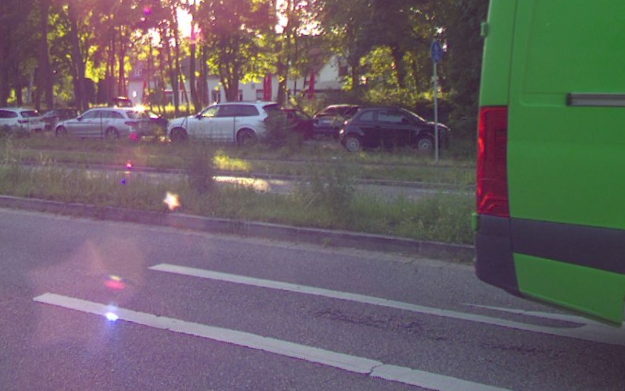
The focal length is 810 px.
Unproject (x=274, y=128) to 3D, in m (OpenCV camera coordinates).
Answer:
(-1.37, -2.27, 28.91)

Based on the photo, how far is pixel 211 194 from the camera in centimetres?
1017

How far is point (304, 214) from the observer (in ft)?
29.4

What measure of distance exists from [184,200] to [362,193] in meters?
2.15

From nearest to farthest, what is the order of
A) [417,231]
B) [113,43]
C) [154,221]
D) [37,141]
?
[417,231]
[154,221]
[37,141]
[113,43]

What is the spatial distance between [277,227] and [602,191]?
470cm

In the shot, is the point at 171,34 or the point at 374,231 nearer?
the point at 374,231

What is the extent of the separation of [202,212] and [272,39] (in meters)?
43.3

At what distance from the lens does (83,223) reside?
9.37 meters

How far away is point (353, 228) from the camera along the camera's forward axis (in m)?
8.59

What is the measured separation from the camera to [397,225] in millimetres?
8669

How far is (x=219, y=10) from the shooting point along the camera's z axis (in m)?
42.7

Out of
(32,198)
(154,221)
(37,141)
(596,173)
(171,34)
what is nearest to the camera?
(596,173)

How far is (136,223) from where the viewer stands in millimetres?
9510

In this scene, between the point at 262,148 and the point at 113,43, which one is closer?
the point at 262,148

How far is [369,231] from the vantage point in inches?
333

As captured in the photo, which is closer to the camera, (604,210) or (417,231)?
(604,210)

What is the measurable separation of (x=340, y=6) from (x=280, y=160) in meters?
12.1

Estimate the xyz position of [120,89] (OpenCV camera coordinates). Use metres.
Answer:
(-14.23, -7.55, 59.16)

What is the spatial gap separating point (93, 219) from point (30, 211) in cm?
119

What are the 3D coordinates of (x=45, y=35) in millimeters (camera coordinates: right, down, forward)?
(-18001, -10370, 52287)

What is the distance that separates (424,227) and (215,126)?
75.1 ft

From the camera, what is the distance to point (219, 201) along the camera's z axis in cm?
972
